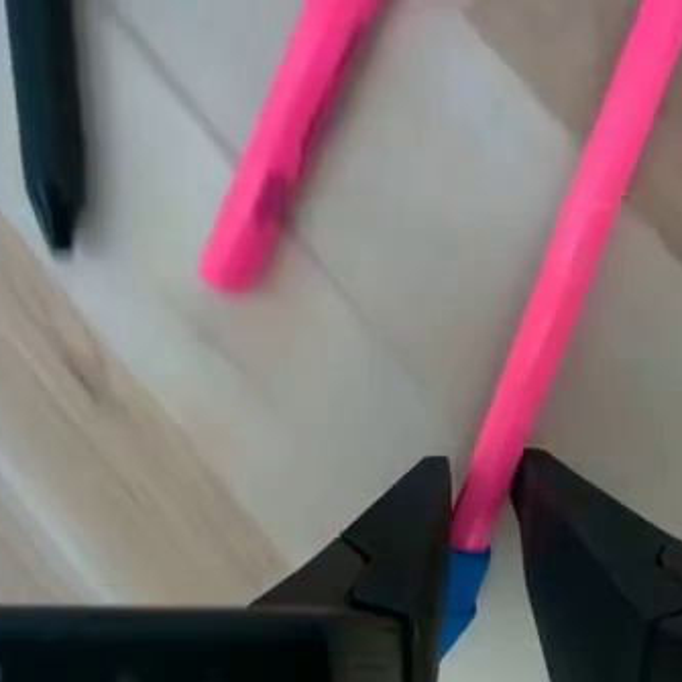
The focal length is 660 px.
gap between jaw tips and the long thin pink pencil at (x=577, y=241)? roughly 4.7 centimeters
